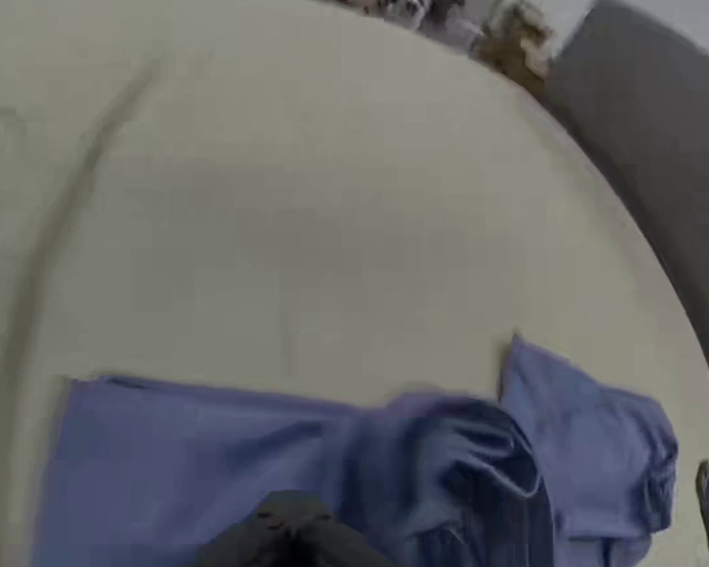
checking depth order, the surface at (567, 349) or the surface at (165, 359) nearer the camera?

The surface at (165, 359)

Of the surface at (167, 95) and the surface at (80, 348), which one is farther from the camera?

The surface at (167, 95)

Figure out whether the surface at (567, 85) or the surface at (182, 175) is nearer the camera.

The surface at (182, 175)

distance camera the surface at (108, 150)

21.6cm

